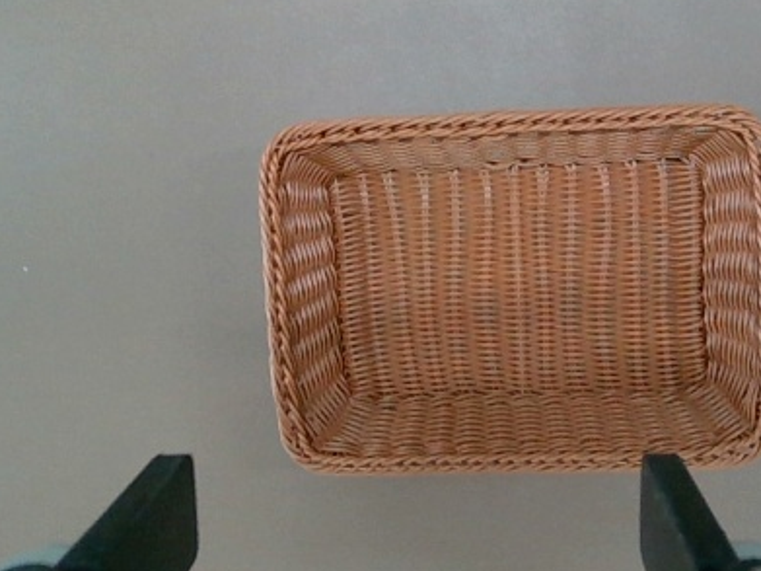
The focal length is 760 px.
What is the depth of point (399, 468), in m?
0.523
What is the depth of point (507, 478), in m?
0.583
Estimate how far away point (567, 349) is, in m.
0.570
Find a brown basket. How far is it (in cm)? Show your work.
Location: (507, 289)
Edges: (515, 114), (527, 468)
Apparent size = sqrt((527 - 515)^2 + (468 - 114)^2) = 354 px
Physical size: about 24.2 cm
Distance = focal length * physical size / apparent size = 760 * 24.2 / 354 = 52.0 cm
